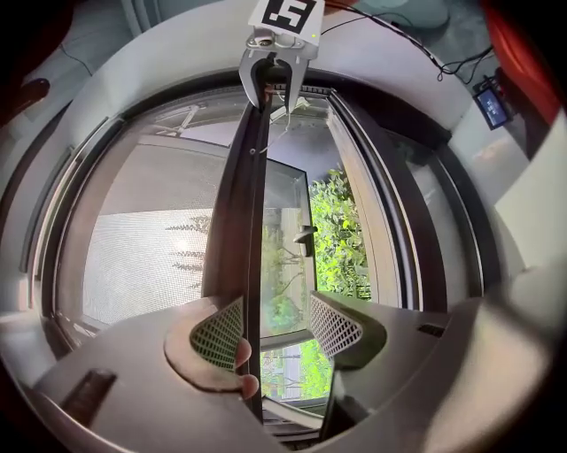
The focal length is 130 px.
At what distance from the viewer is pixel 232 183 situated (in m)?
0.13

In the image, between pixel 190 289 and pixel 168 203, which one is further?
pixel 168 203

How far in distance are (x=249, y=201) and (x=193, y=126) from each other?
1.704 feet

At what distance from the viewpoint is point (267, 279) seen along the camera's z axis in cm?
41.8

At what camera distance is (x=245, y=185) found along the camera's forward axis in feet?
0.44

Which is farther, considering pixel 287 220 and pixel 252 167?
pixel 287 220

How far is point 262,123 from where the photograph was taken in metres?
0.17

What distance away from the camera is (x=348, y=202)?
1.575 feet

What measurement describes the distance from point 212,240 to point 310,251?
40.2 centimetres

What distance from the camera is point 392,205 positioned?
144 mm

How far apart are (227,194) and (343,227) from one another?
478mm

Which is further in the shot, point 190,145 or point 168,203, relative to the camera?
point 190,145

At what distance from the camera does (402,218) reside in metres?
0.13

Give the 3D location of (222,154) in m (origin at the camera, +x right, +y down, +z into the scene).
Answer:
(-0.238, -0.286, 0.473)

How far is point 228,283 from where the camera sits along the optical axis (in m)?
0.11

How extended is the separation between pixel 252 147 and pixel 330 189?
1.701 feet

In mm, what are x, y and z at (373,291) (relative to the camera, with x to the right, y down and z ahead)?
(167, 121, 206)

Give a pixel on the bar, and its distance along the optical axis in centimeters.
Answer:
(237,220), 12.2 centimeters
